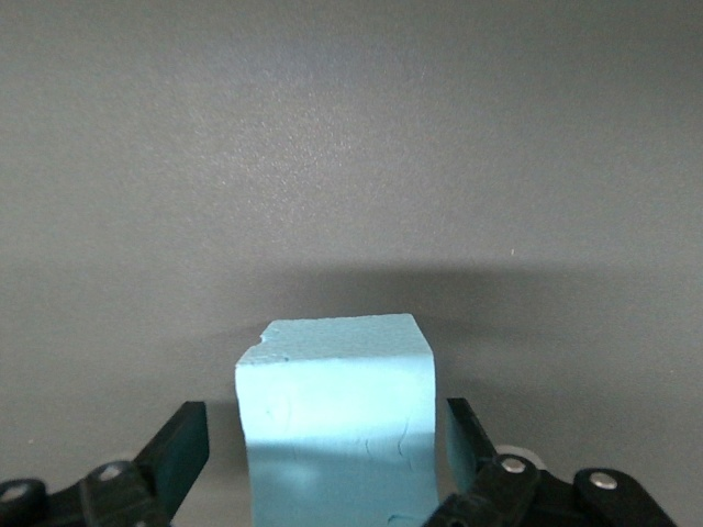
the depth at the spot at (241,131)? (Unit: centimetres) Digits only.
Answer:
16.3
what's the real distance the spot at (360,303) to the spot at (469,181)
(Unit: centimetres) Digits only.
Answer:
6.3
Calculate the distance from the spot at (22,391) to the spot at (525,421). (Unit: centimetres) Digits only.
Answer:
20.6
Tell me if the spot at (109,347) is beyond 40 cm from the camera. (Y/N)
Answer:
N
